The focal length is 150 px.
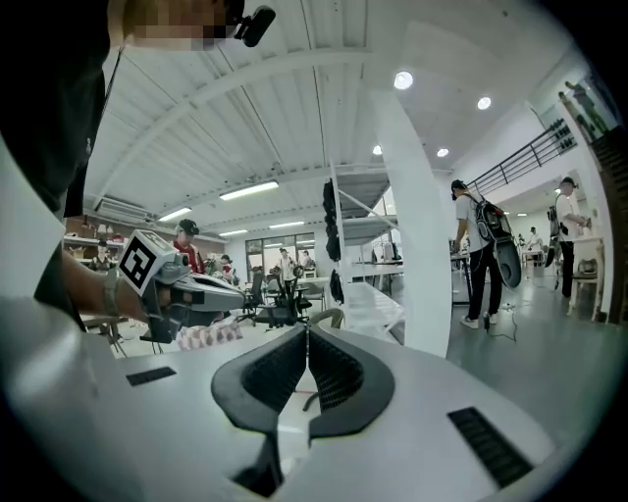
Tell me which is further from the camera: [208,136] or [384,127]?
[208,136]

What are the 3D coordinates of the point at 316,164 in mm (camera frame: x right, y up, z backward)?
(68, 1541, -2379)

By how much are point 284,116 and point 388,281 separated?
11.758ft

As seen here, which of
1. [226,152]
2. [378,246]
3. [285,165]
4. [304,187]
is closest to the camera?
[226,152]

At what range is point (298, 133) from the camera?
1709 mm

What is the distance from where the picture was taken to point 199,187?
2.473 m

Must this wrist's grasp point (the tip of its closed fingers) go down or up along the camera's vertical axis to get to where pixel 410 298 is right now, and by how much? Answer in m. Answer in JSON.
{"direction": "down", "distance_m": 0.270}

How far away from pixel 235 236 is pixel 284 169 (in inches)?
112.23

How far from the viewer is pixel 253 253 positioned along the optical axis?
4.202m

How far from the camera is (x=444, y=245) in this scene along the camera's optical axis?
0.763 meters

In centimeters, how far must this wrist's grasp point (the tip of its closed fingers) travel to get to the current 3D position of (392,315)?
135.3

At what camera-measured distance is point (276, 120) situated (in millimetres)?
1447

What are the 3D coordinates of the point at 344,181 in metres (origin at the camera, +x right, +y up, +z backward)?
(0.305, 0.662, -1.305)

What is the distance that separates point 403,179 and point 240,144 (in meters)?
2.140

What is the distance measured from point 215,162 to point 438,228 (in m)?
2.962

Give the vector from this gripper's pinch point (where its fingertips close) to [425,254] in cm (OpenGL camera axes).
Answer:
(70.8, 3.8, -68.7)

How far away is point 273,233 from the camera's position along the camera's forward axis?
4.282 meters

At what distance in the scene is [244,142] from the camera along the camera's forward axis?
1.716 meters

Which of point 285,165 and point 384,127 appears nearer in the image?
point 384,127

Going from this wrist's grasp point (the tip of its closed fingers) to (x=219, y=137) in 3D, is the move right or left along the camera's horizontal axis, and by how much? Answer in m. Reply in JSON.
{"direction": "left", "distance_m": 1.254}

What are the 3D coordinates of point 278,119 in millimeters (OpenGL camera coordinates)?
(-421, 1631, -1435)

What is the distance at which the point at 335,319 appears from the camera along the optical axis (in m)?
1.338

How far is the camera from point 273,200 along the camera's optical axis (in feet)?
11.482

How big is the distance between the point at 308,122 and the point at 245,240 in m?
3.635

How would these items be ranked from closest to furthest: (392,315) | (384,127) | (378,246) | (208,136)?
(384,127)
(392,315)
(208,136)
(378,246)

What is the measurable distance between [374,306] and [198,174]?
3391mm

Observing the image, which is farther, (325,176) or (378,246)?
(378,246)
